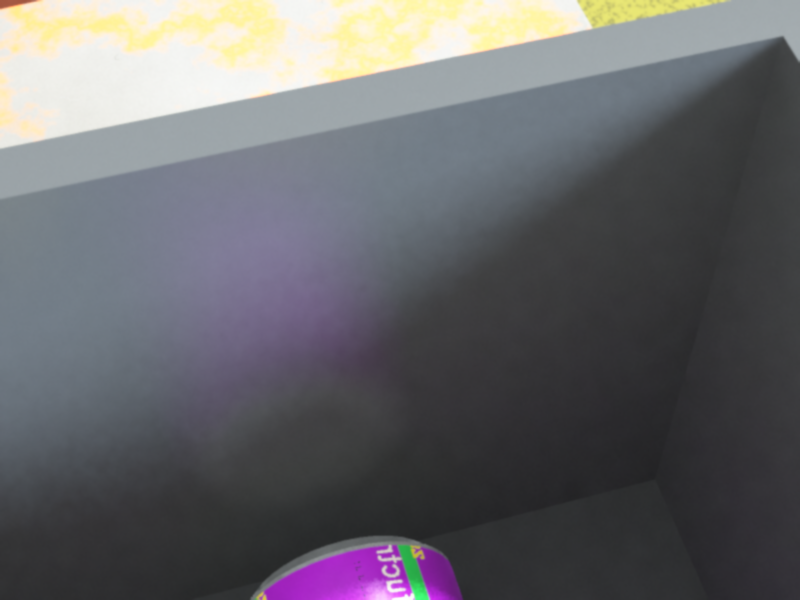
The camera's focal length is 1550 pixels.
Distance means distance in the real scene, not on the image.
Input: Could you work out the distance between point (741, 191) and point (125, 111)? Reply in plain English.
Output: About 9.7in.
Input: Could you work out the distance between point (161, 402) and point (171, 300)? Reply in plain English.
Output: About 1.4in.
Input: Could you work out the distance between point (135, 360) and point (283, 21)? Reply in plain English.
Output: About 9.7in.
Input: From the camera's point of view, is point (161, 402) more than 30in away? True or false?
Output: False.
